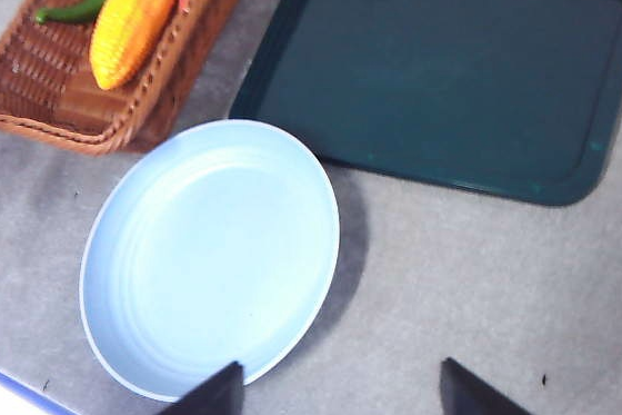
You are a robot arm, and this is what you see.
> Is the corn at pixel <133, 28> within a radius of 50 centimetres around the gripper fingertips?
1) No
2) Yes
2
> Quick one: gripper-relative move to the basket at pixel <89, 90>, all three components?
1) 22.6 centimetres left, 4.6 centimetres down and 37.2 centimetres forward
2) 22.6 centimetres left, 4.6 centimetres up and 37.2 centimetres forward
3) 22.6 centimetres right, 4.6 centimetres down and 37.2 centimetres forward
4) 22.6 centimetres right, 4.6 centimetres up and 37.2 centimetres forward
2
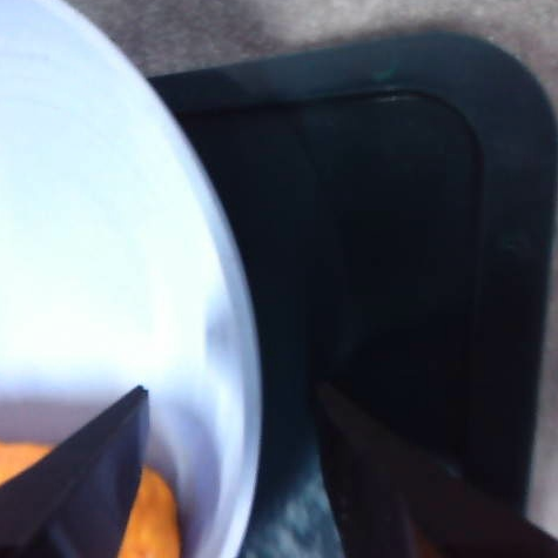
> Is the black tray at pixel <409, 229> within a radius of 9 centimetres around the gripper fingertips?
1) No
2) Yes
2
